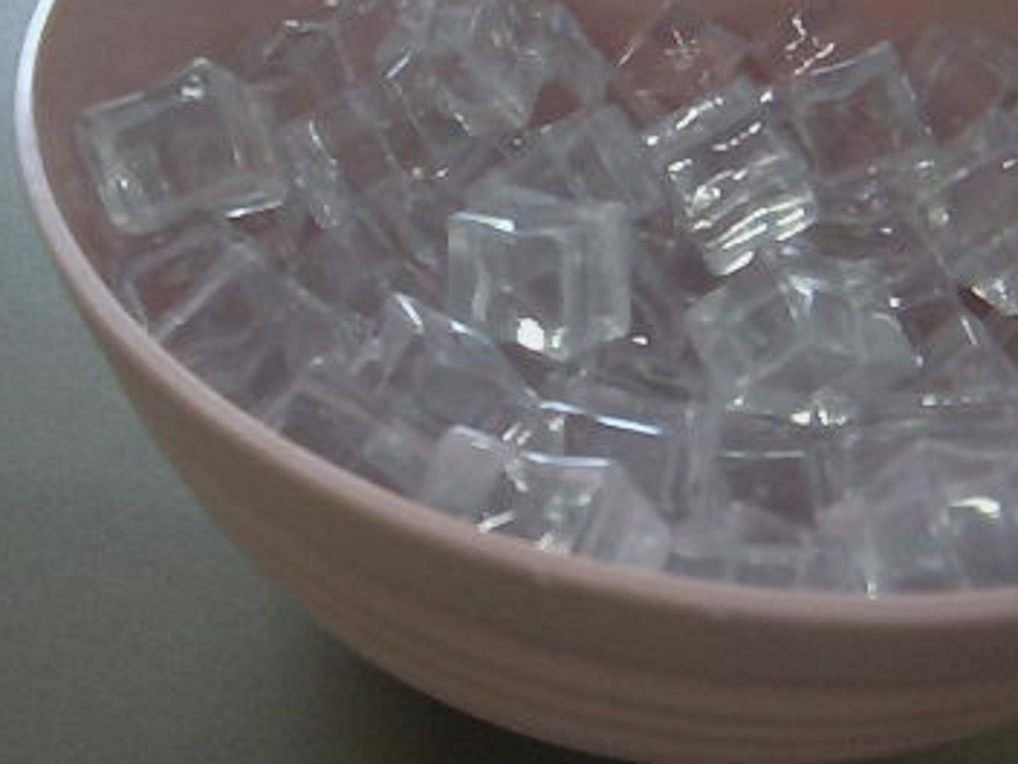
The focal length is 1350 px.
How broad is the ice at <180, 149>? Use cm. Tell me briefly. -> Probably around 2.0 cm.
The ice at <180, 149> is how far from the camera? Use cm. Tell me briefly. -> It's 20.4 cm away.
